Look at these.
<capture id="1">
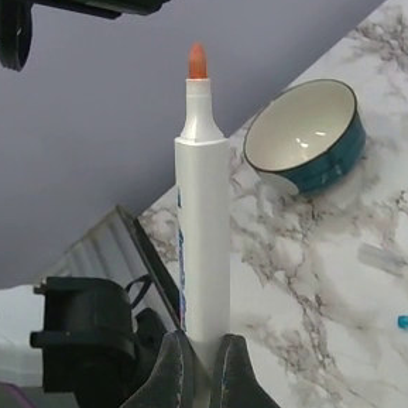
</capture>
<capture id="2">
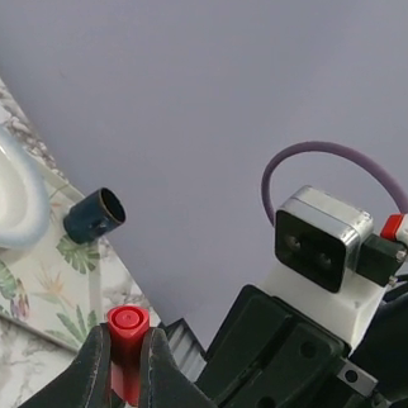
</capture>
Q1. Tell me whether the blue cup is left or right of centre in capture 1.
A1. right

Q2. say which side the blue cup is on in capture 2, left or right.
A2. left

